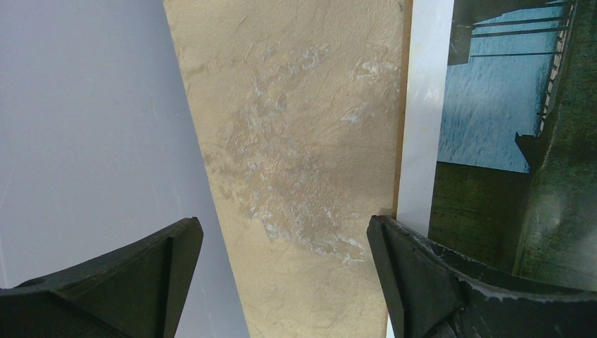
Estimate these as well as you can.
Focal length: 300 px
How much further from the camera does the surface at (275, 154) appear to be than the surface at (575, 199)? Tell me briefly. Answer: 8.1 centimetres.
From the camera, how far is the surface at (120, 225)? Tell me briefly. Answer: Estimated at 21.6 centimetres.
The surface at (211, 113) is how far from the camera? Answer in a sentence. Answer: The depth is 21.0 centimetres.
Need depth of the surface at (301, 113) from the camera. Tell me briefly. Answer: Estimated at 16.5 centimetres.
